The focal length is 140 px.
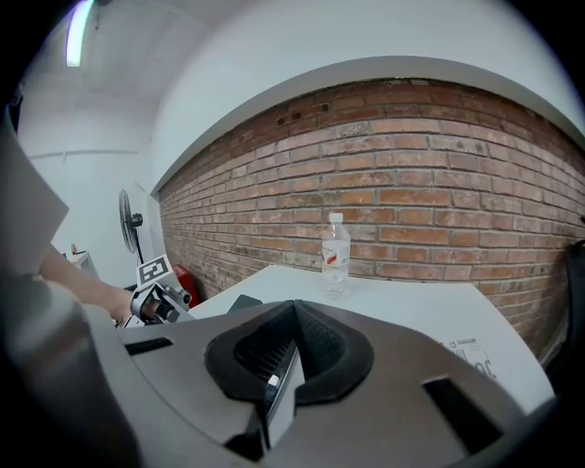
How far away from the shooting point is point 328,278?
338 millimetres

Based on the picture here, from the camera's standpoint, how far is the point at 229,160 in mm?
680

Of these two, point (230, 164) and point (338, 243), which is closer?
point (338, 243)

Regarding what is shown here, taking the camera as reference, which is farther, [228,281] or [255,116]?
[228,281]

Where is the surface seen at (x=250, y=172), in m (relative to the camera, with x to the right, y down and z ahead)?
(-0.205, -0.291, 0.617)

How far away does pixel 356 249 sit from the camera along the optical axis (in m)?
0.446

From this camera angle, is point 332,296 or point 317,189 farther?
point 317,189

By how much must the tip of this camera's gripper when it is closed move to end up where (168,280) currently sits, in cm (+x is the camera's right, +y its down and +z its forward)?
(-19.7, 2.4, 6.8)

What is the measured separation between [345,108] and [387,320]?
65.5 cm

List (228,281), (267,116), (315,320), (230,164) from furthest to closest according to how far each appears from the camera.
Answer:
(228,281)
(230,164)
(267,116)
(315,320)

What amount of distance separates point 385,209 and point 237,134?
2.589 feet

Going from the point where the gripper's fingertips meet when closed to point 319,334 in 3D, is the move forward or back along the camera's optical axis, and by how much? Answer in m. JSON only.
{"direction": "back", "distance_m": 0.033}

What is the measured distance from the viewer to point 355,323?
0.071m

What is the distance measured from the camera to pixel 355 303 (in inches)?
12.96

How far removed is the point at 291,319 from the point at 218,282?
3.486 ft

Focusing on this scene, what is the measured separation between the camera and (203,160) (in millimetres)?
818

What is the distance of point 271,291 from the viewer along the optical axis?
414 mm

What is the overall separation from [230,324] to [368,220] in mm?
454

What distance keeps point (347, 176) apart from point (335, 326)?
456 millimetres

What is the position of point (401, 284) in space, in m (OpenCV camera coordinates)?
(0.353, 0.169, 0.369)

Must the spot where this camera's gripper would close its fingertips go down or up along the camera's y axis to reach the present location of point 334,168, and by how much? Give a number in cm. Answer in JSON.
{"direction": "up", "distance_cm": 27.4}

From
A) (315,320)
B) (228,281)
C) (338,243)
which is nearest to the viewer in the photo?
(315,320)

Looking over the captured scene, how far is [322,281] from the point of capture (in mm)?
458

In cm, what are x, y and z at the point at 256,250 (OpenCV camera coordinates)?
(-18.6, 9.0, 67.6)

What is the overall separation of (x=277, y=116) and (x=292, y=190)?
1.165 ft

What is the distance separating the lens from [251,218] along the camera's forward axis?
655 mm

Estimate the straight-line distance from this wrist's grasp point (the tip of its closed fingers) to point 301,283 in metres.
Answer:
0.367
